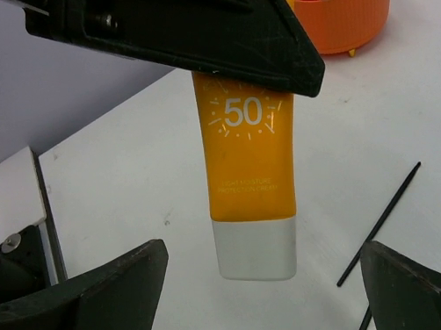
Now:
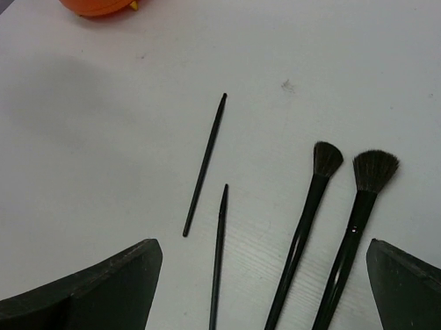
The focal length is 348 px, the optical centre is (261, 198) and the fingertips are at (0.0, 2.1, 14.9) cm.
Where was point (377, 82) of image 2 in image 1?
out of view
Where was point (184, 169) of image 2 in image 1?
[357, 221]
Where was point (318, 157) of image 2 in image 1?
out of view
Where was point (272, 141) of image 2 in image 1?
out of view
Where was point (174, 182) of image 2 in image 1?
[343, 229]
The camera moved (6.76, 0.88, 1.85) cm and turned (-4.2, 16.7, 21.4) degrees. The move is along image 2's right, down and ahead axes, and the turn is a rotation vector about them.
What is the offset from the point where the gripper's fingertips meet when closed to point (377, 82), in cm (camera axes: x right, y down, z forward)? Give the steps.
Match in image 1: out of view, so can't triangulate
Estimated depth ≈ 34.4 cm
Right of the camera ≈ 11.6 cm
Down from the camera ≈ -11.7 cm
From the fingertips = (right, down, depth) - fingertips = (11.6, -11.7, 34.4) - (0.0, 2.1, 14.9) = (11.6, -13.8, 19.5) cm
If I closed now, would that point be between the fingertips? no
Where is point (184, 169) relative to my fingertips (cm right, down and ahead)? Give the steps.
Match in image 1: (357, 221)
Lens distortion: small
Corrected for the turn = (357, 221) rotated by (4.2, -16.7, -21.4) degrees = (253, 179)
Shift in x = 253 - 184 = 69 px
Pixels from centre = 253 - 261 = -8 px
Depth = (focal length * move right - pixels from centre * move ahead) / shift = (348 * 6.76 - (-8) * 1.85) / 69 = (2352.48 - (-14.8)) / 69 = 2367.28 / 69 = 34.3 cm
Right of the camera = (x - centre x) * depth / focal length = (184 - 261) * 34.3 / 348 = -7.6 cm
Down from the camera = (y - centre y) * depth / focal length = (169 - 198) * 34.3 / 348 = -2.9 cm
From the fingertips = (right, down, depth) - fingertips = (-7.6, -2.9, 34.3) - (0.0, 2.1, 14.9) = (-7.6, -5.0, 19.4) cm
If I closed now, would that point be between the fingertips? no
